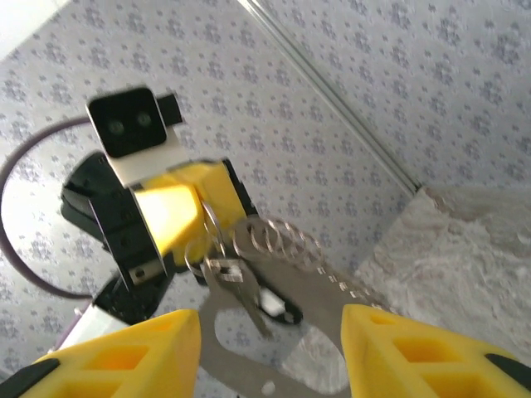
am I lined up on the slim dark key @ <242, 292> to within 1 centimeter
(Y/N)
N

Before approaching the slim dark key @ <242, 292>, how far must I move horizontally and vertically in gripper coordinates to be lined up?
It's 12 millimeters left and 33 millimeters down in the gripper's frame.

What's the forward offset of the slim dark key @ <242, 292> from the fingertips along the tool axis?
50 millimeters more.

